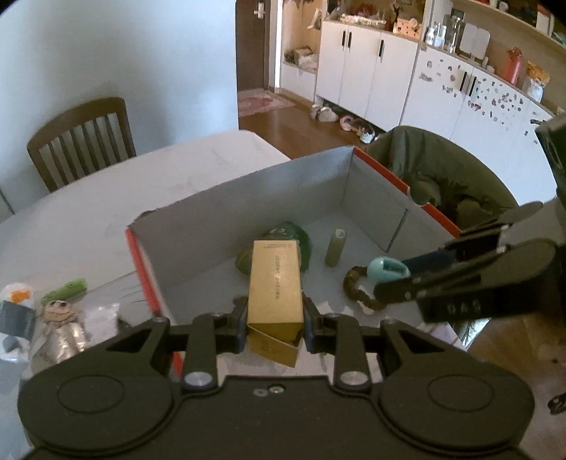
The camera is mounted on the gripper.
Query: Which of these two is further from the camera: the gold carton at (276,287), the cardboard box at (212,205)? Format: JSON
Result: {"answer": "cardboard box"}
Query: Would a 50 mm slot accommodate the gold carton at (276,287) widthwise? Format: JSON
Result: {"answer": true}
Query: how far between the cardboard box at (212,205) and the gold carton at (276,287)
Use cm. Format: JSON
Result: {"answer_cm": 14.3}
